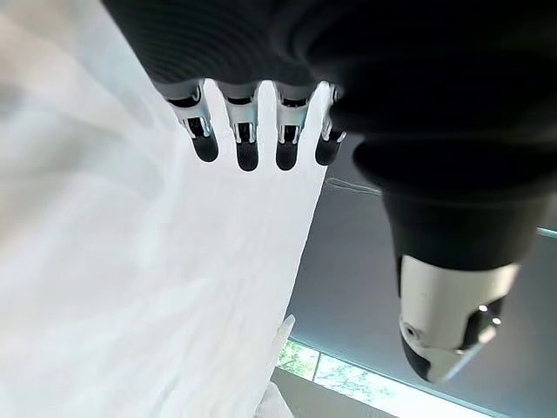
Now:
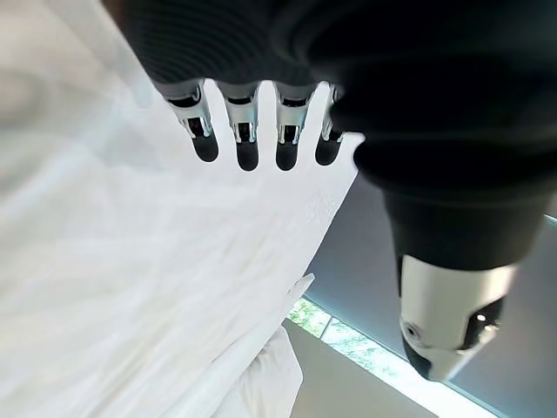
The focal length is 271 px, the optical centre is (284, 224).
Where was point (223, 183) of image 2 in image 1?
[155, 301]
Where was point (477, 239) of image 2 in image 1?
on the gripper
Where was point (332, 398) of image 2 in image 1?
out of view
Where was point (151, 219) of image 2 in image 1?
[46, 403]
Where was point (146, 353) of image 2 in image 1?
out of view
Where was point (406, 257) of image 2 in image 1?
on the gripper
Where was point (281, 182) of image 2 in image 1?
[236, 256]
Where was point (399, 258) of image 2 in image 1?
on the gripper
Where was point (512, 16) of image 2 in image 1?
on the gripper
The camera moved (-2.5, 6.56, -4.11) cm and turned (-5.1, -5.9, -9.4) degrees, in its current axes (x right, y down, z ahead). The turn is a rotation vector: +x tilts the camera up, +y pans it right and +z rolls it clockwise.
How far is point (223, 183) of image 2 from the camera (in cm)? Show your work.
In image 1: (155, 301)
Lens distortion: small
Without the rotation = (155, 301) rotated by (5.1, 5.9, 9.4) degrees = (181, 254)
Parallax in y = 254 − 183 = 71 px
Pixels from centre = 254 − 224 = 30 px
Depth = (focal length × move down − pixels from centre × move ahead) / parallax = (271 × 6.56 − 30 × (-4.11)) / 71 = (1777.76 − (-123.3)) / 71 = 1901.06 / 71 = 26.8 cm
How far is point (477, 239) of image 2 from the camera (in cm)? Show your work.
In image 1: it moves with the camera, so can't triangulate
Estimated depth ≈ 6.0 cm
